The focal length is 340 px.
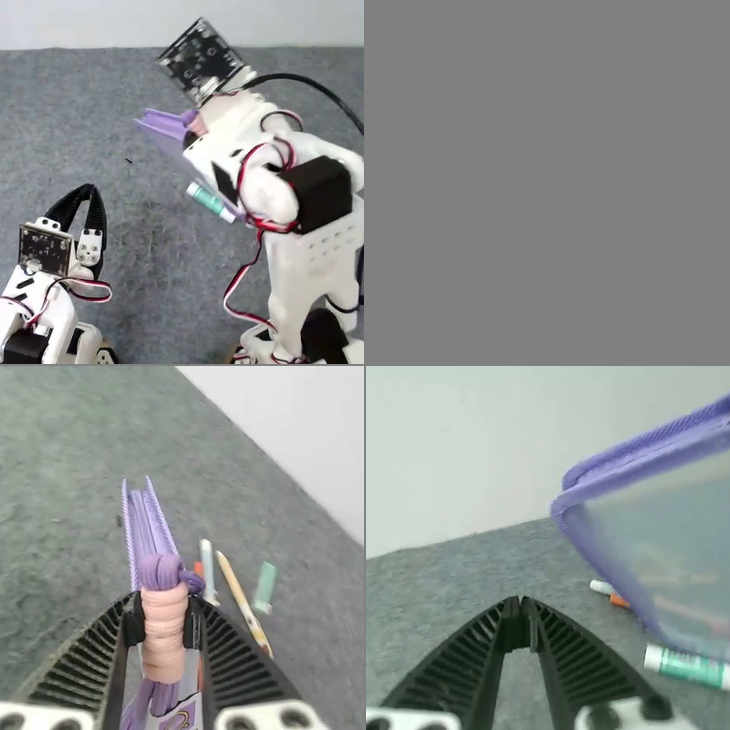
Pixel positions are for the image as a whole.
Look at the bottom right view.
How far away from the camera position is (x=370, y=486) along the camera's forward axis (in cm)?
52.5

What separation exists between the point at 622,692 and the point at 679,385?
56.6 cm

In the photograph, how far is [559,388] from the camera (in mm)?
502

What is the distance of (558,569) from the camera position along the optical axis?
47.4 cm

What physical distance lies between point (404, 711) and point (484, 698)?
2.0 cm

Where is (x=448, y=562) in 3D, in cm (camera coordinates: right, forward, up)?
(-15.1, 51.7, -2.1)

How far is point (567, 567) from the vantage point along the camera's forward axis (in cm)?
47.5

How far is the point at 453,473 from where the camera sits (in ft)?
1.77

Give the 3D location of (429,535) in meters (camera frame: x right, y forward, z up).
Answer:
(-0.204, 0.591, 0.022)

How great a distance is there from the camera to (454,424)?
497mm

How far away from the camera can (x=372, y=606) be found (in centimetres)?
45.1

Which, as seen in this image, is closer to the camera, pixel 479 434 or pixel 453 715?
pixel 453 715

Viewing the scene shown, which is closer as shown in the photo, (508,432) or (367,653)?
(367,653)

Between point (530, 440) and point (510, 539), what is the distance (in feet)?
0.52

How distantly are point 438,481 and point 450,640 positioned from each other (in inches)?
18.92

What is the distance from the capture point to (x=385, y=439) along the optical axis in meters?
0.49
